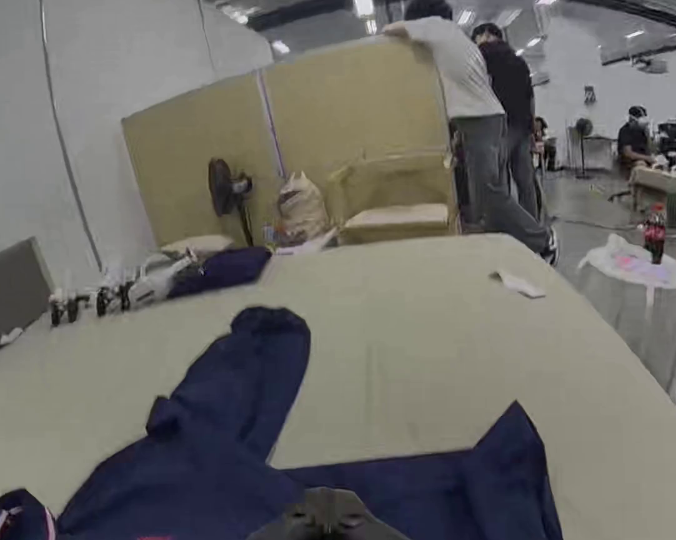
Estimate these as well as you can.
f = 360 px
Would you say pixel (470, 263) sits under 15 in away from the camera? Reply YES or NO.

NO

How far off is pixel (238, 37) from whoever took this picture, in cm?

431.9 cm

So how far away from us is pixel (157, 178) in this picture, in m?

2.152 m

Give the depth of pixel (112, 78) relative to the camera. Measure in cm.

199.3 cm

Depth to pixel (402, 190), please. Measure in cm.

198.6 cm

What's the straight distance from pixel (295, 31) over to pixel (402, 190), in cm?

562.9 cm

